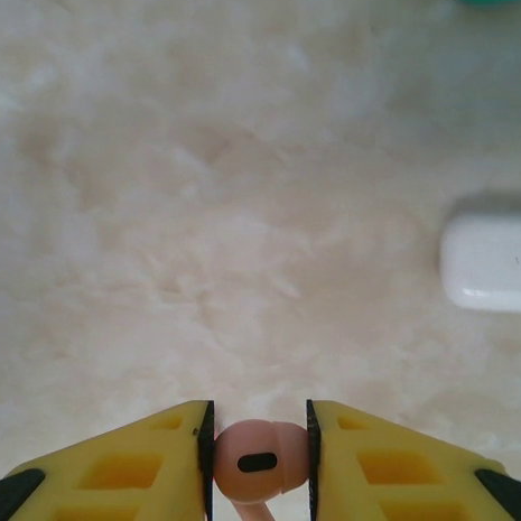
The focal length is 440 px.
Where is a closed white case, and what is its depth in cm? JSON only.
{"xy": [514, 263], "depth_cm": 18.9}
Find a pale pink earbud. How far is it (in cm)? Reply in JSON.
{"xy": [259, 463], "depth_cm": 8.4}
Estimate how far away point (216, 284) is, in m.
0.25
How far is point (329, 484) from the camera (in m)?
0.06
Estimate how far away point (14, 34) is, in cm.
31.2
